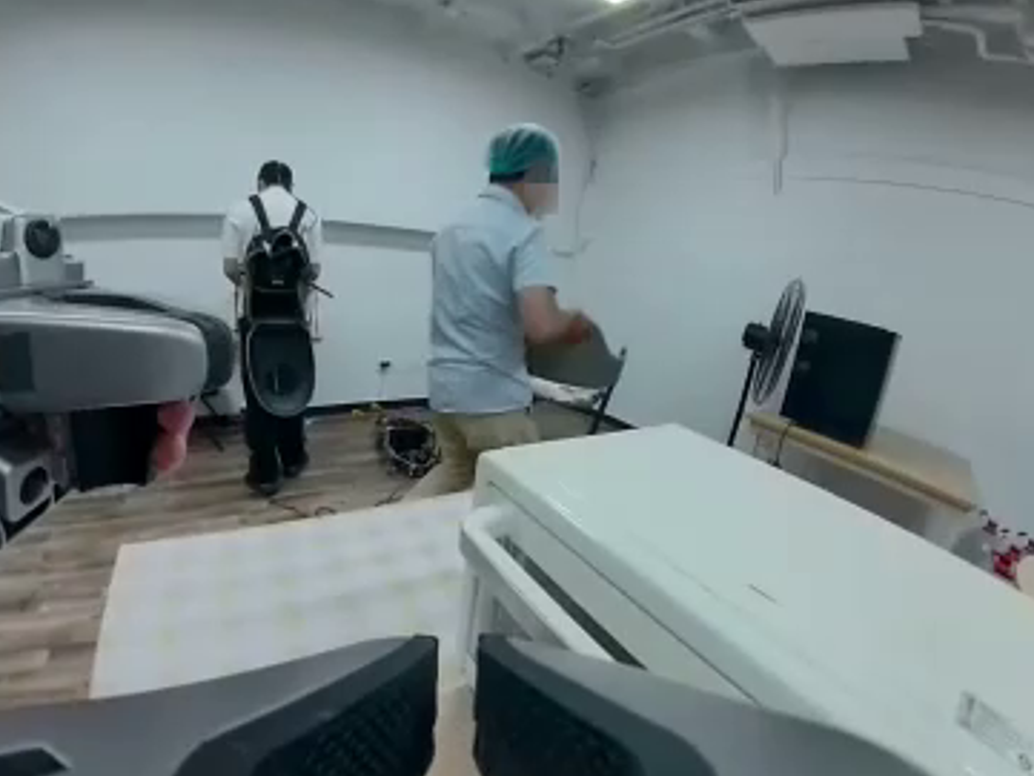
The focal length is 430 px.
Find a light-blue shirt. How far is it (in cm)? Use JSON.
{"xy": [488, 253], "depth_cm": 108.4}
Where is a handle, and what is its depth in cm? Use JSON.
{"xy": [482, 528], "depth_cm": 28.5}
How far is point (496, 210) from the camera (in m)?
1.103
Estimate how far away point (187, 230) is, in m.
2.358
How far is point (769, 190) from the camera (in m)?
2.310
